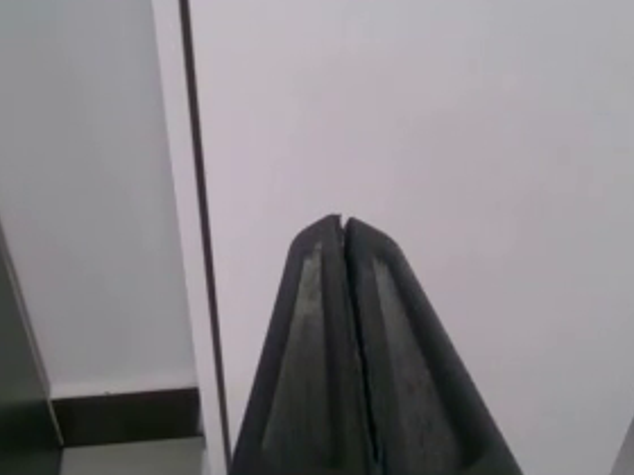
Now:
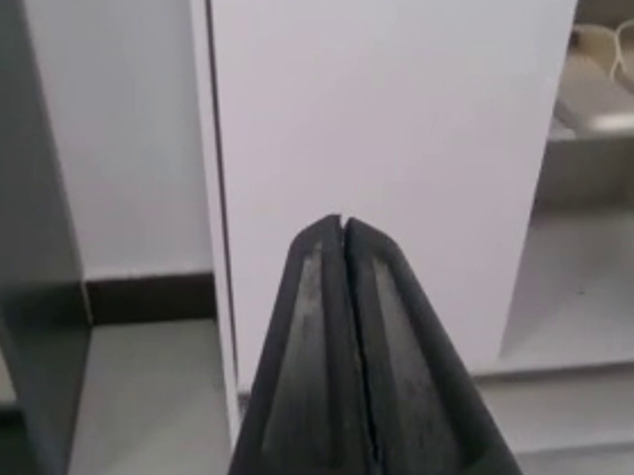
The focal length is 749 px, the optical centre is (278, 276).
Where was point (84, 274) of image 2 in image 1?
[51, 392]
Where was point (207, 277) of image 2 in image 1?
[191, 391]
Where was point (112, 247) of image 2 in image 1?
[84, 362]
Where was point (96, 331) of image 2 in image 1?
[67, 453]
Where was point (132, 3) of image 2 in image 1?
[101, 80]
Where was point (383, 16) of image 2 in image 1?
[465, 164]
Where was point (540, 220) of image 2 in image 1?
hidden
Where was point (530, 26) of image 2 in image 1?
out of view
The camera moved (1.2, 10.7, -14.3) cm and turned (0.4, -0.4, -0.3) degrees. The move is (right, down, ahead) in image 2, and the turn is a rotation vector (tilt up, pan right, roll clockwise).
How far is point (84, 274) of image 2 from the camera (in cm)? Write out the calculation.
In image 1: (51, 392)
Lens distortion: small
With the camera's turn undone = (51, 392) rotated by (-0.4, 0.4, 0.3) degrees = (56, 396)
Disparity in y = 396 - 274 = 122 px
Pixels from centre = 396 - 276 = 120 px
Depth = (focal length * move down - pixels from centre * move ahead) / disparity = (749 * 10.7 - 120 * (-14.3)) / 122 = (8014.3 - (-1716)) / 122 = 9730.3 / 122 = 79.8 cm
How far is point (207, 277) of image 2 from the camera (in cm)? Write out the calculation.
In image 1: (191, 391)
Lens distortion: small
With the camera's turn undone = (191, 391) rotated by (-0.4, 0.4, 0.3) degrees = (196, 396)
Disparity in y = 396 - 277 = 119 px
Pixels from centre = 396 - 276 = 120 px
Depth = (focal length * move down - pixels from centre * move ahead) / disparity = (749 * 10.7 - 120 * (-14.3)) / 119 = (8014.3 - (-1716)) / 119 = 9730.3 / 119 = 81.8 cm
